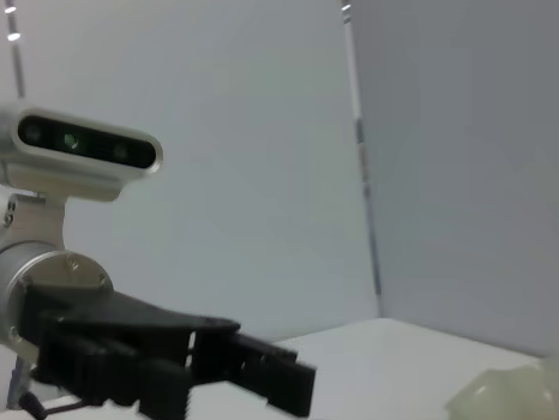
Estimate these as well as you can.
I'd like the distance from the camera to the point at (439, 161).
~32.0 inches.
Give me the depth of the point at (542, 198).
~27.0 inches.
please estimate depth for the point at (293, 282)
~36.7 inches.
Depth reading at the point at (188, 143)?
~34.3 inches.
